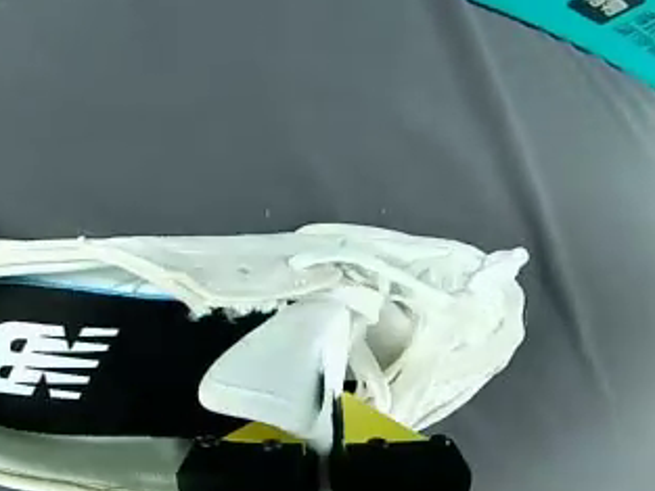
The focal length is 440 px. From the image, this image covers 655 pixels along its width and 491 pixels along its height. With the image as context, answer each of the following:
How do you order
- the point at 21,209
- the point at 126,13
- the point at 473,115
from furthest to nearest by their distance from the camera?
1. the point at 473,115
2. the point at 126,13
3. the point at 21,209

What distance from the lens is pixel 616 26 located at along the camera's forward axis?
0.968ft

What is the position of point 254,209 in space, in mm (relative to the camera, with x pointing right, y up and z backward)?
(-36, 17, -212)

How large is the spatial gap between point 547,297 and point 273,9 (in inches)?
10.40

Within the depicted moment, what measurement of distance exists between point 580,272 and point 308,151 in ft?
0.771

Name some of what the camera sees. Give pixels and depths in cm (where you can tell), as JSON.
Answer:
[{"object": "insole", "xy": [76, 358], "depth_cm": 14.4}, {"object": "tongue", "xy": [279, 358]}]

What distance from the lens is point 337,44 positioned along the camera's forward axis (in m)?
0.238

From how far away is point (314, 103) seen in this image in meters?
0.230

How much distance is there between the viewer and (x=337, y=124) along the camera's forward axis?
0.234 m

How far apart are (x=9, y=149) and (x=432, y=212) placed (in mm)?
232

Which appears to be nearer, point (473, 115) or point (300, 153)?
point (300, 153)

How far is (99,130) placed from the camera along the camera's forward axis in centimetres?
18.6

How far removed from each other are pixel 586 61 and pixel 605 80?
33 mm

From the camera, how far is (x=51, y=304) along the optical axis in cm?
14.0

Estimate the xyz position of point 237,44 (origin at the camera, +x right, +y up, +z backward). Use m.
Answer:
(-0.048, 0.108, -0.215)

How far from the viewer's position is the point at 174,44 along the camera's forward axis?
0.202 m

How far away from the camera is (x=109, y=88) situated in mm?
188
